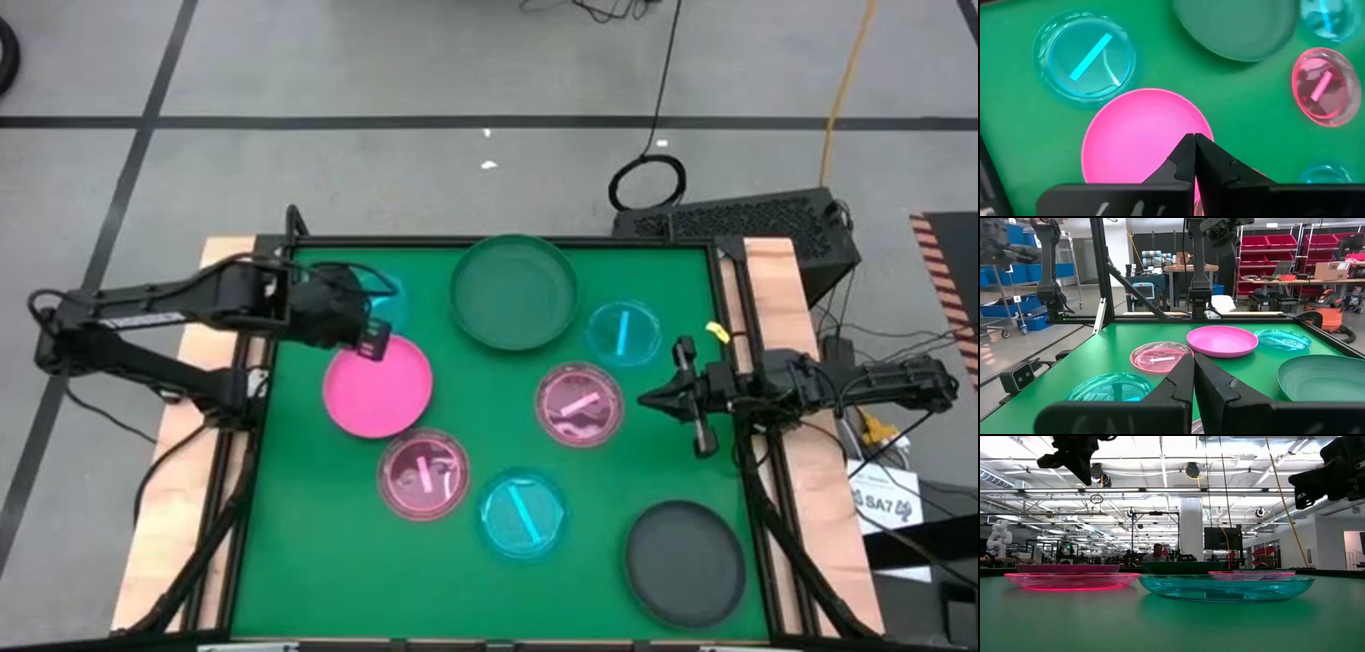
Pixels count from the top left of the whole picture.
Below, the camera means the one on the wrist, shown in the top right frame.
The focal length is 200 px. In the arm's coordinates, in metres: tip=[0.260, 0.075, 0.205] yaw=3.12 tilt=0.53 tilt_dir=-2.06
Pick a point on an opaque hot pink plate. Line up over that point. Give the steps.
Opaque hot pink plate: pixel (1140, 135)
Going straight down, the gripper lands at: (1147, 136)
Error right in the image: about -0.012 m
Error up in the image: about 0.003 m
Image right, in the arm's axes = (cos(yaw), sin(yaw)) = (cos(3.12), sin(3.12)) = (-1.000, 0.022)
Image up, in the arm's axes = (-sin(yaw), cos(yaw)) = (-0.022, -1.000)
Move = error right * image right + error up * image up = -0.012 * (-1.000, 0.022) + 0.003 * (-0.022, -1.000) = (0.012, -0.003) m
Target = tip + move = (0.260, 0.075) + (0.012, -0.003) = (0.272, 0.072) m
Distance to move = sqrt(0.012^2 + (-0.003)^2) = 0.012 m
Already lined up (within 0.02 m)? 0.012 < 0.02, so yes
